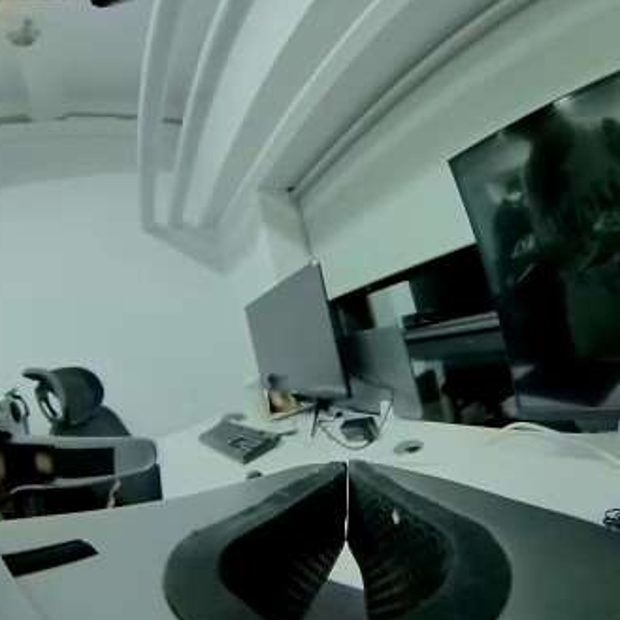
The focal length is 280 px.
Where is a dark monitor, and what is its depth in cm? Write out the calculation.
Pixel: (289, 323)
Edge pixels: (281, 284), (307, 396)
Size in pixels = sqrt((307 - 281)^2 + (396 - 284)^2) = 115 px
Physical size ≈ 34.8 cm
Distance from the camera = focal length * physical size / size in pixels = 280 * 34.8 / 115 = 84.7 cm
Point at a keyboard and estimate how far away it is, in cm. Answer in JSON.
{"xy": [244, 443], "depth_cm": 74.5}
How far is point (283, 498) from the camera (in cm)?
7.8
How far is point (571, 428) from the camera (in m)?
0.409
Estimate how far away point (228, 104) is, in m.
0.890
